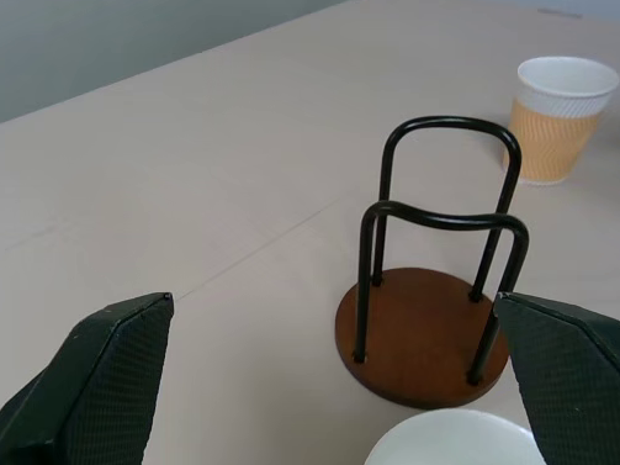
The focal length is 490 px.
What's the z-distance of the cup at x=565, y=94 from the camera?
Approx. 34.3 centimeters
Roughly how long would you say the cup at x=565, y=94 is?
Approx. 9.9 centimeters
